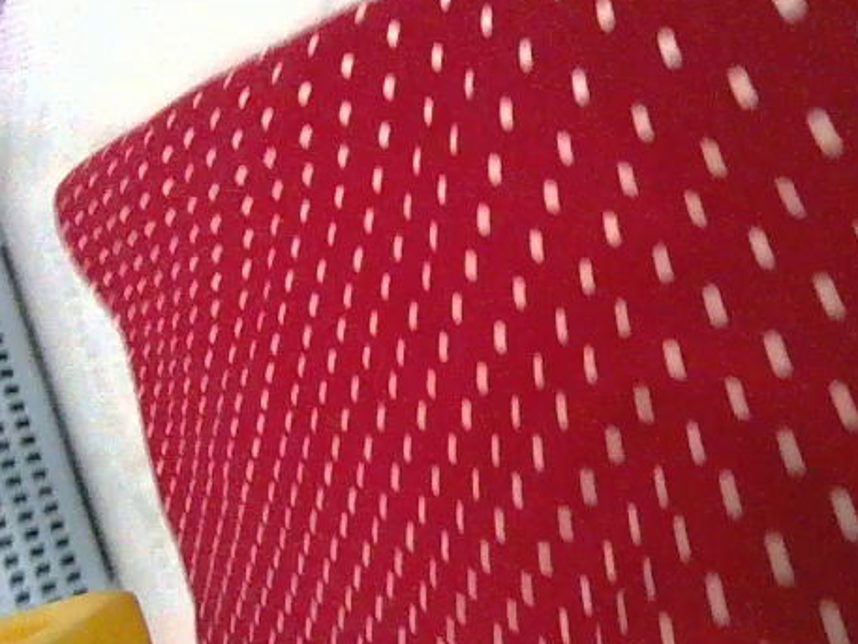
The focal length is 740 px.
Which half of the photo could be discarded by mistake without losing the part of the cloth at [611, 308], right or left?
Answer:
left
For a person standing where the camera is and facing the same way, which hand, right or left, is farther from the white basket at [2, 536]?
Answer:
right
